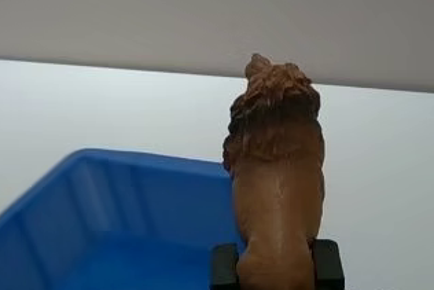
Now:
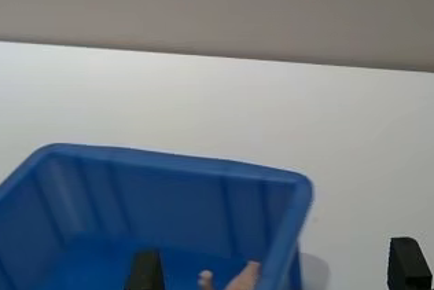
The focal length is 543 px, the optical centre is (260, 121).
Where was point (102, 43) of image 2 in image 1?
[136, 61]
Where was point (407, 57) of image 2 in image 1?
[421, 77]
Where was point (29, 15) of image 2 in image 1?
[71, 35]
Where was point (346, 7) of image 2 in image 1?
[363, 30]
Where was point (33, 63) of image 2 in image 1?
[73, 79]
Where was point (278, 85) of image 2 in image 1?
hidden
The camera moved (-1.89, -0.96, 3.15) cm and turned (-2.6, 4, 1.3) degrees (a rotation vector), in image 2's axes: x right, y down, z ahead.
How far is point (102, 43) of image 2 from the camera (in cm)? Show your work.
In image 1: (136, 61)
Lens distortion: small
Corrected for the turn = (136, 61) rotated by (2.6, -4, -1.3) degrees = (93, 38)
Parallax in x = 93 - 102 = -9 px, too small to triangulate
Depth by eye ≈ 62.4 cm
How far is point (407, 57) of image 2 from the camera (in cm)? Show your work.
In image 1: (421, 77)
Lens distortion: small
Corrected for the turn = (421, 77) rotated by (2.6, -4, -1.3) degrees = (380, 50)
Parallax in x = 380 - 407 = -27 px
Pixels from centre = 380 - 260 = 120 px
Depth = (focal length · move right - pixels from centre · move ahead) / parallax = (543 · (-1.89) - 120 · 3.15) / (-27) = (-1026.27 - 378) / (-27) = -1404.27 / (-27) = 52.0 cm
